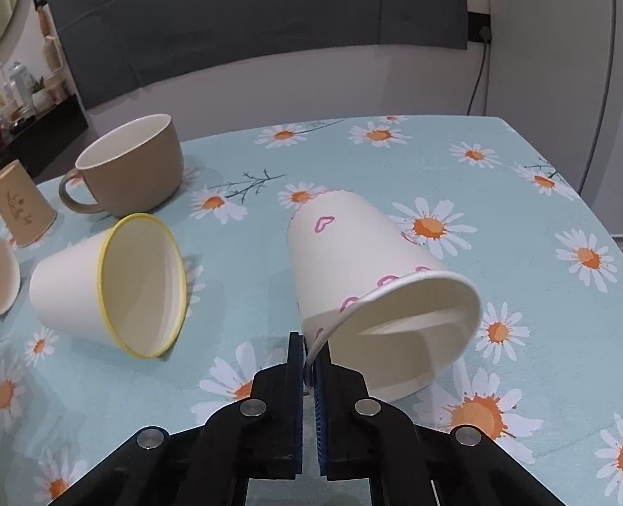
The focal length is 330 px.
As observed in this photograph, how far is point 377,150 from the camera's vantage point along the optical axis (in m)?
0.31

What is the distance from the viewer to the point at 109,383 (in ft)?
0.51

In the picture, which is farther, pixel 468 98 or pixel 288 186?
pixel 468 98

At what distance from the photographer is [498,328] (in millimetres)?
157

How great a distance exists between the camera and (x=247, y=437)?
0.07m

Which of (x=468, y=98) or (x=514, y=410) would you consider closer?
(x=514, y=410)

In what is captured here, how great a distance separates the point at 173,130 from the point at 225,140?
0.11 m

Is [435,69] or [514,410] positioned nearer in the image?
[514,410]

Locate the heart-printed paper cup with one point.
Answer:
(354, 268)

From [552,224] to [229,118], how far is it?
865 mm

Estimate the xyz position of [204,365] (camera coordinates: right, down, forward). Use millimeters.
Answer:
(-57, 60, 162)

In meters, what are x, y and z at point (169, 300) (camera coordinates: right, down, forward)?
(-0.085, 0.028, 0.184)

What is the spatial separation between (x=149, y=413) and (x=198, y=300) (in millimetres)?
77

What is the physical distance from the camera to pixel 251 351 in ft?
0.55

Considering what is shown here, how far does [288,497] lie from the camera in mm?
111

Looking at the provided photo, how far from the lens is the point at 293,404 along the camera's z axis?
0.266 feet

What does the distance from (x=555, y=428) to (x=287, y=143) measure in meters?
0.34

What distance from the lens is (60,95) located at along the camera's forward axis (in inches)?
28.63
